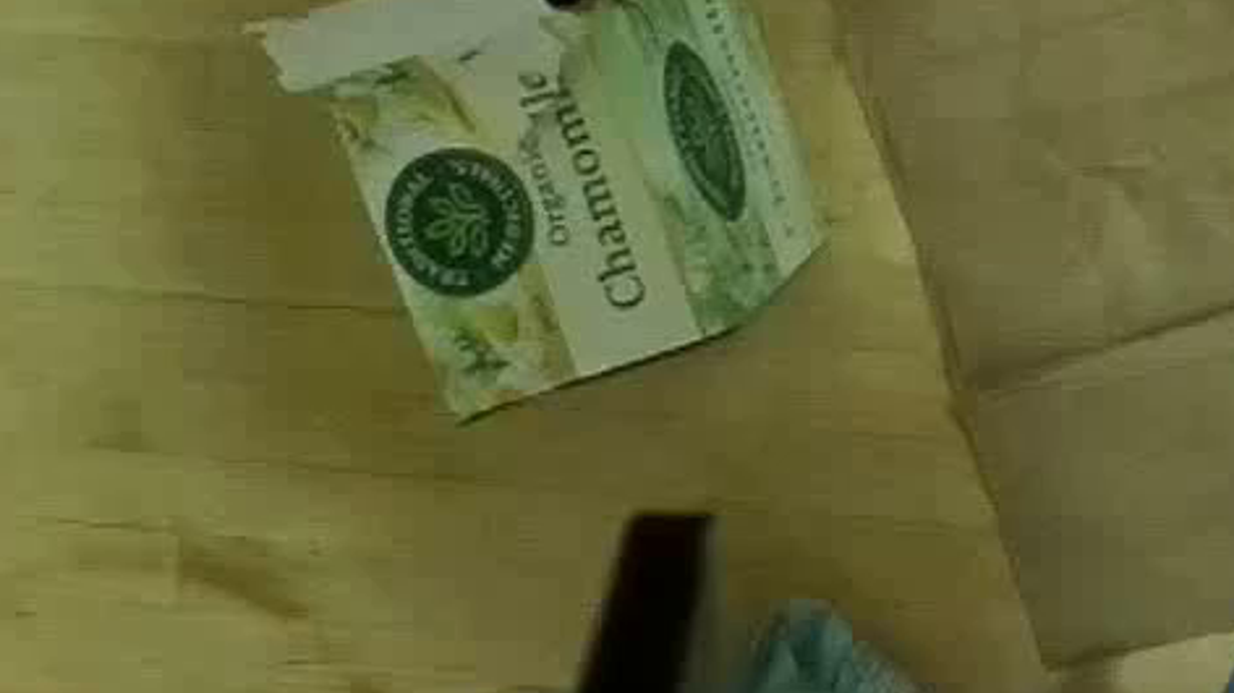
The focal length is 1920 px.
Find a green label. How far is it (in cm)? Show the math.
Location: (450, 194)
Opposite edges: (458, 147), (458, 296)
Apparent span = 296 - 147 = 149 px
Physical span ≈ 3.1 cm
Distance from the camera = focal length × physical span / apparent span = 1920 × 3.1 / 149 = 39.9 cm
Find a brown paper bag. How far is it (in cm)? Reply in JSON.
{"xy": [1196, 24], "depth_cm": 47.5}
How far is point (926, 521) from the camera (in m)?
0.516
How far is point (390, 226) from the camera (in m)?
0.402
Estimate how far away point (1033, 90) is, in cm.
48.4
